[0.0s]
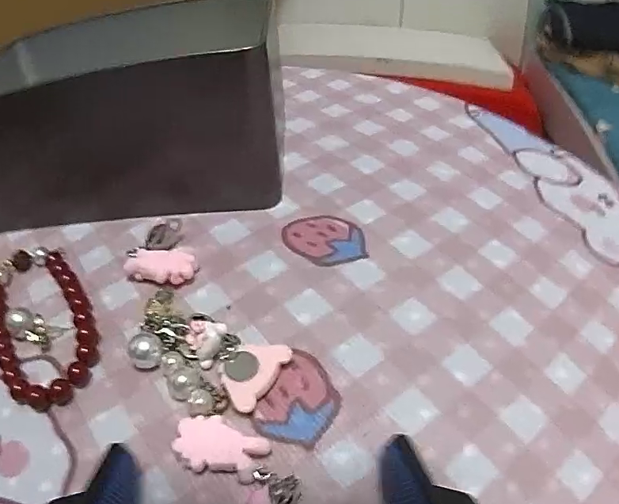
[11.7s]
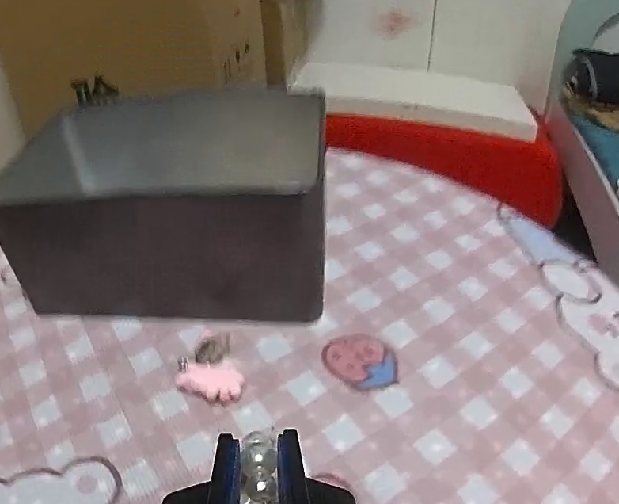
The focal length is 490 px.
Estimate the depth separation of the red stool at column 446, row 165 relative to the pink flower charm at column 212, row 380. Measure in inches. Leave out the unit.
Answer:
40.6
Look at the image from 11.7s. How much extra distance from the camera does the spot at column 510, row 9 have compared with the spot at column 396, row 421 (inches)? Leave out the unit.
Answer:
41.5
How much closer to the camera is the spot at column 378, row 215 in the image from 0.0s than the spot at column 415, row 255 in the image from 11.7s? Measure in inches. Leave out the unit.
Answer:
2.0
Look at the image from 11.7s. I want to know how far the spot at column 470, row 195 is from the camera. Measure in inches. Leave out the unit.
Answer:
11.4
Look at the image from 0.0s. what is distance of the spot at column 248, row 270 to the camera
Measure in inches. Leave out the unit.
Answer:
6.8
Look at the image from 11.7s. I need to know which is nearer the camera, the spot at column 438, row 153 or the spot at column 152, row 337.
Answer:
spot at column 152, row 337
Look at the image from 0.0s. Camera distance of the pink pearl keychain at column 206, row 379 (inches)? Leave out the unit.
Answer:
5.6
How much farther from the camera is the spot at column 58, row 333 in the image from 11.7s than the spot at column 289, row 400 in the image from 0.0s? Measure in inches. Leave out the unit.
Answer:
2.8
